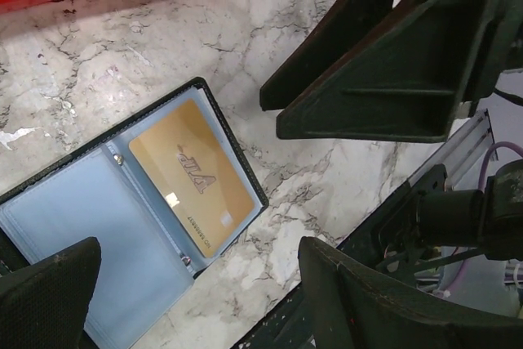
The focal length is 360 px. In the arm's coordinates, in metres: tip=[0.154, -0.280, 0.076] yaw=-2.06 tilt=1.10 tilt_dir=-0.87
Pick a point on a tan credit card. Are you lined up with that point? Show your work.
Tan credit card: at (183, 158)
Going straight down, the gripper lands at: (140, 242)
Offset right in the picture ≈ 0.025 m
Offset up in the picture ≈ 0.049 m
Picture right, in the arm's axes = (cos(yaw), sin(yaw)) = (cos(-2.06), sin(-2.06)) = (-0.470, -0.883)
Picture up, in the arm's axes = (-sin(yaw), cos(yaw)) = (0.883, -0.470)
Move = offset right × picture right + offset up × picture up = 0.025 × (-0.470, -0.883) + 0.049 × (0.883, -0.470) = (0.032, -0.045) m
New position = tip + move = (0.154, -0.280) + (0.032, -0.045) = (0.186, -0.325) m
Length of the move = √(0.032² + (-0.045)²) = 0.055 m
Lined up (within 0.02 m)? 0.055 ≥ 0.02, so no
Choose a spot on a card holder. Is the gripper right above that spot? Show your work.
Card holder: at (94, 196)
Going straight down, the gripper lands at: (140, 242)
Offset right in the picture ≈ -0.026 m
Offset up in the picture ≈ 0.023 m
Picture right, in the arm's axes = (cos(yaw), sin(yaw)) = (cos(-2.06), sin(-2.06)) = (-0.470, -0.883)
Picture up, in the arm's axes = (-sin(yaw), cos(yaw)) = (0.883, -0.470)
Move = offset right × picture right + offset up × picture up = -0.026 × (-0.470, -0.883) + 0.023 × (0.883, -0.470) = (0.033, 0.012) m
New position = tip + move = (0.154, -0.280) + (0.033, 0.012) = (0.187, -0.268) m
Length of the move = √(0.033² + 0.012²) = 0.035 m
Lined up (within 0.02 m)? 0.035 ≥ 0.02, so no
